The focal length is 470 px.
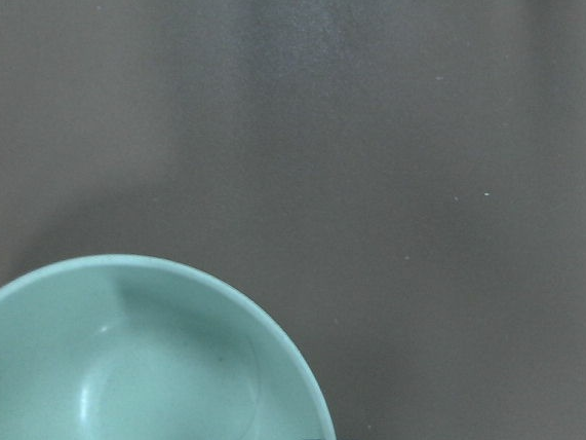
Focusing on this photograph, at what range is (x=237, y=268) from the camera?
20.4 centimetres

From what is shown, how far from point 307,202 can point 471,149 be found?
74mm

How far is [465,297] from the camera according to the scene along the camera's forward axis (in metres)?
0.203

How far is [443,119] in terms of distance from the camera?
0.205 metres

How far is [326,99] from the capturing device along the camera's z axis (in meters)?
0.206

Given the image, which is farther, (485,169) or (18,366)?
(485,169)

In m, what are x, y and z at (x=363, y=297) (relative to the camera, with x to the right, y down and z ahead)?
(0.030, 0.033, 0.203)

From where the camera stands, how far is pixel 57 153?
0.205 metres

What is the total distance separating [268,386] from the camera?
7.60 inches

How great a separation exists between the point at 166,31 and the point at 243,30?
0.111ft

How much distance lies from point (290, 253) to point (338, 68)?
83 mm

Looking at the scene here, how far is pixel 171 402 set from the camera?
0.198 m

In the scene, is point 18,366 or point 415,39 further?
point 415,39

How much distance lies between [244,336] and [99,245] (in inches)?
2.94

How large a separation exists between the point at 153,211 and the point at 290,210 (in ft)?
0.195

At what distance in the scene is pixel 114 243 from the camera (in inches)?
8.04

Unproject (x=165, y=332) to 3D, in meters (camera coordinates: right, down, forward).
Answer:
(-0.053, 0.047, 0.197)

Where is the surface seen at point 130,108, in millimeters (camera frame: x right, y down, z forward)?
(-71, -49, 206)

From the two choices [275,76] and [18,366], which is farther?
[275,76]

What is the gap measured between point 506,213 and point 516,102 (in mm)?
48

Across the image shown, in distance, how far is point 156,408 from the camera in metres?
0.198
